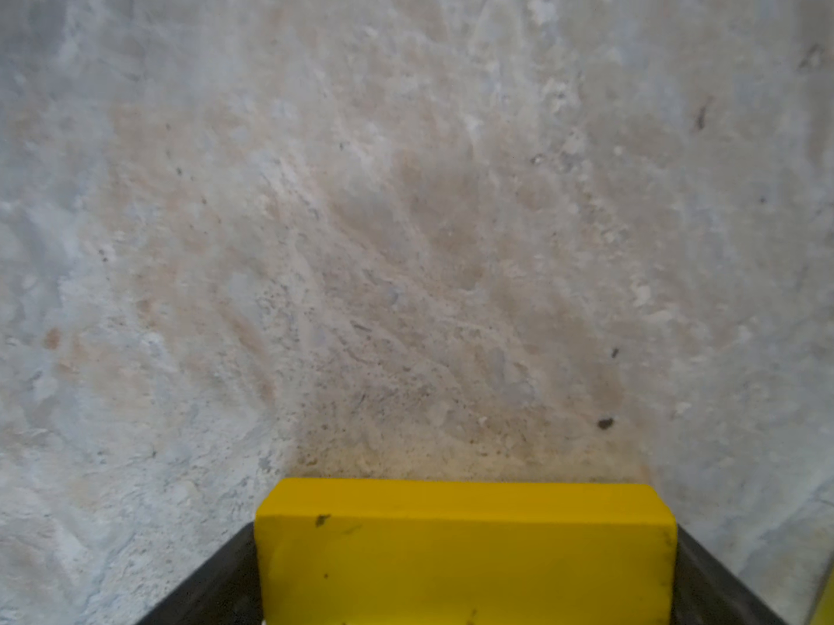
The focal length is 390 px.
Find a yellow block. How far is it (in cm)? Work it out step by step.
Location: (386, 558)
Edges: (258, 558), (673, 565)
Apparent span = sqrt((673 - 258)^2 + (565 - 558)^2) = 415 px
True span ≈ 8.8 cm
Distance = focal length * true span / apparent span = 390 * 8.8 / 415 = 8.3 cm
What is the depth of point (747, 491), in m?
0.09
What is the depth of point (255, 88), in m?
0.09
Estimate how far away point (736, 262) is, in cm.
8.6
